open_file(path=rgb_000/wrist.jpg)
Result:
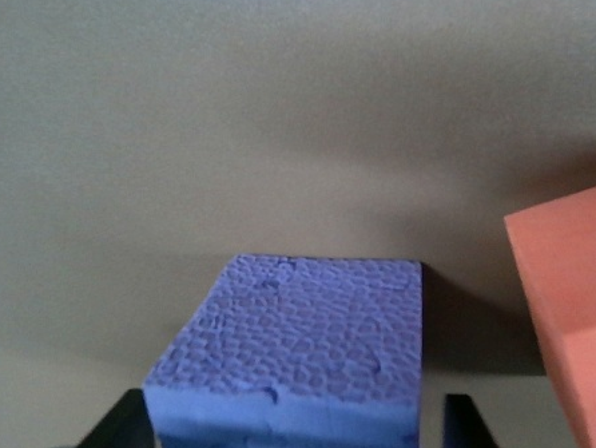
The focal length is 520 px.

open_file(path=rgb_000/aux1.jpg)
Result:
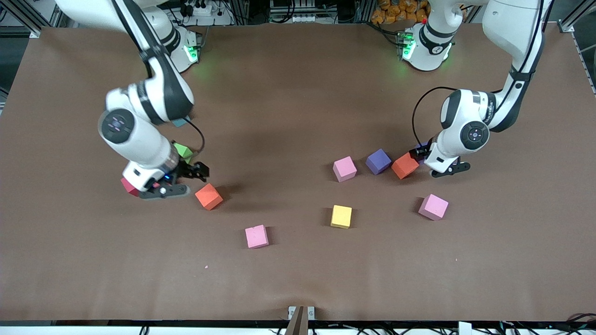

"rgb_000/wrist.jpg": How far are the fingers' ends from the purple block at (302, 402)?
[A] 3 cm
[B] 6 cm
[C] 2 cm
B
